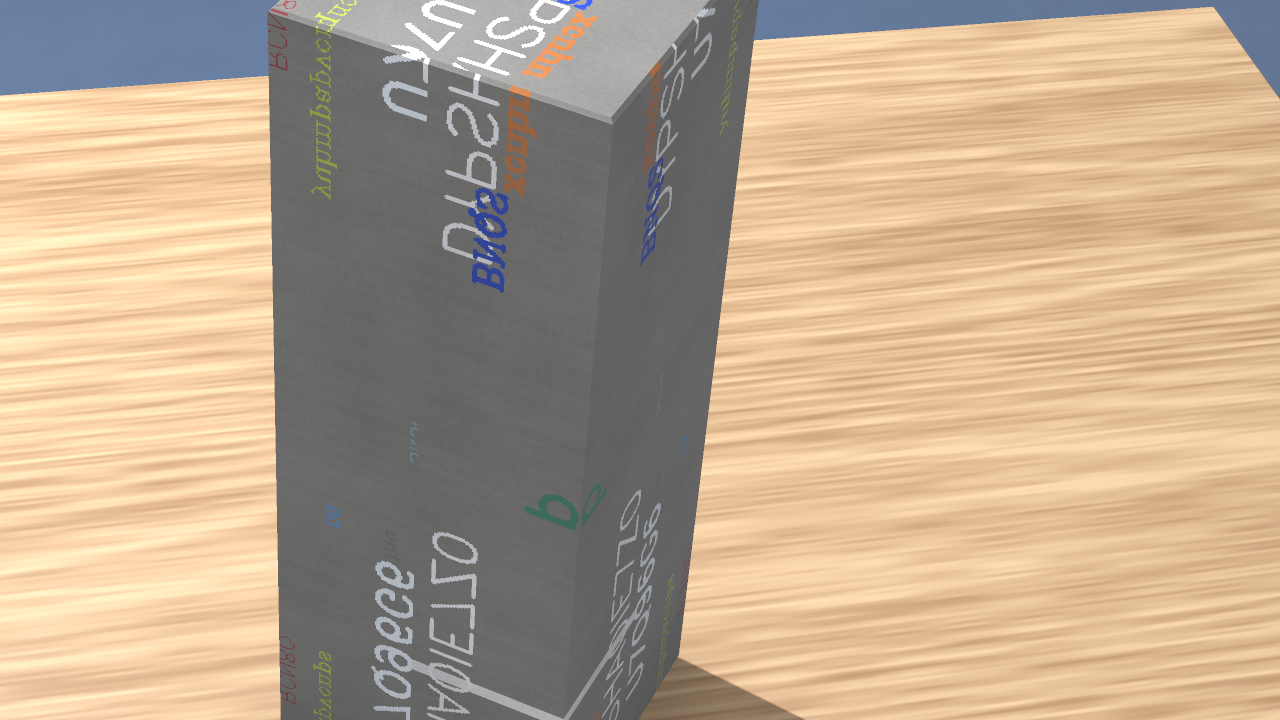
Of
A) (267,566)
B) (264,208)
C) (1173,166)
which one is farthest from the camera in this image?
(1173,166)

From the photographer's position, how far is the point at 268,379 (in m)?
0.726

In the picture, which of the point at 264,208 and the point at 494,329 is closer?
the point at 494,329

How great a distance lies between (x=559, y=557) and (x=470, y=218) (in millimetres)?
82

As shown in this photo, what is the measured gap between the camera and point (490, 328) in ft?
1.696

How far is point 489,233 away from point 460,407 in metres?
0.046

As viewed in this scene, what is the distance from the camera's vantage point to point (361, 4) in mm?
496

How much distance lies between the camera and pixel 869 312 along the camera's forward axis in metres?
0.768

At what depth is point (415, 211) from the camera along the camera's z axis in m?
0.507

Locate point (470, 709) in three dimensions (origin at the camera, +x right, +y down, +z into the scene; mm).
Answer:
(-37, 77, 588)

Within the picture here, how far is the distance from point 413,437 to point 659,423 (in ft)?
0.186

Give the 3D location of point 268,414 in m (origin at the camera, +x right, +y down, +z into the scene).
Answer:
(-0.100, 0.015, 0.715)

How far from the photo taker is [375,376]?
1.767ft

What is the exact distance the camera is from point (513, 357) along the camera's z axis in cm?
51.9

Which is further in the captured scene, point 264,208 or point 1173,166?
point 1173,166

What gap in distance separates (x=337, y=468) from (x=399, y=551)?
0.023m

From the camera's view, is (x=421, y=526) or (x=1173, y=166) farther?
(x=1173, y=166)

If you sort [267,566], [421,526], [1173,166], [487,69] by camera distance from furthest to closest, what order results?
[1173,166] → [267,566] → [421,526] → [487,69]

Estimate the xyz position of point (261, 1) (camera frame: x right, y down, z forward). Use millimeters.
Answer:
(-294, -278, 2066)

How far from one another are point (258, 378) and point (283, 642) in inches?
5.48

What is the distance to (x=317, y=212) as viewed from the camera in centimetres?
51.8

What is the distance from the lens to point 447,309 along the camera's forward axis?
0.519m

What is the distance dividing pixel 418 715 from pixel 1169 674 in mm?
195
